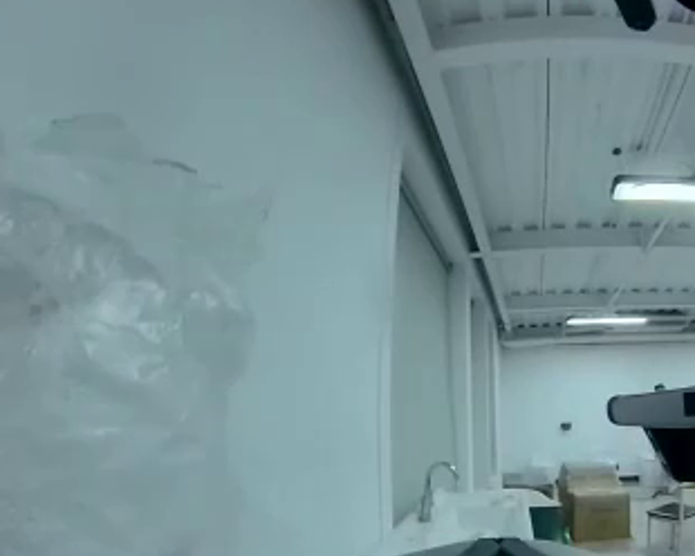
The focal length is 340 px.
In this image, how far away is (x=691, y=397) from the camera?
140 millimetres

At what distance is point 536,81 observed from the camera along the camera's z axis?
1.68 metres

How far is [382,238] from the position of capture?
1.41m

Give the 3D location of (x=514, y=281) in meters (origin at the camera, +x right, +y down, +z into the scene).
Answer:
(2.012, -0.029, 3.875)

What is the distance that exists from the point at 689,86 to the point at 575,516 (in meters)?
3.60

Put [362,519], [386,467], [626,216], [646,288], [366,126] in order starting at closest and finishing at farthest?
1. [362,519]
2. [386,467]
3. [366,126]
4. [626,216]
5. [646,288]

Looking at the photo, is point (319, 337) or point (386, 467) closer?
point (319, 337)

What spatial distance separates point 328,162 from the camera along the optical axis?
3.600ft

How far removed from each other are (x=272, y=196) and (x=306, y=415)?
0.52 metres

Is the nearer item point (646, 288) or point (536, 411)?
point (646, 288)

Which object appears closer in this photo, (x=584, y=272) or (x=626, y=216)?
(x=626, y=216)

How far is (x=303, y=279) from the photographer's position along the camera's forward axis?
0.92 m

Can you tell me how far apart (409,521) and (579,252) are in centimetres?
305.9

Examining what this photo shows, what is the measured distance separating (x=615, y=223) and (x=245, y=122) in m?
3.16

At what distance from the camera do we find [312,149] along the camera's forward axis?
1021 millimetres

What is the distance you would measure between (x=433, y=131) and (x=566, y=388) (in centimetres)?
384.4

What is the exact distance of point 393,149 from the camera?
5.320ft

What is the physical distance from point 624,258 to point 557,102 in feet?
7.04

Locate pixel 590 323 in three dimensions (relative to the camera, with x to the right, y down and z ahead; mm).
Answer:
(3244, 495, 3767)

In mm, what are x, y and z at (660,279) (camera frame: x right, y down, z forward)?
(3598, -219, 2907)

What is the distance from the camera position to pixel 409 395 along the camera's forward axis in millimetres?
1885

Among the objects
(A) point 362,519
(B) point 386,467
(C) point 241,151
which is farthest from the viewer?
(B) point 386,467

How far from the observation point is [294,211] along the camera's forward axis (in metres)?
0.93
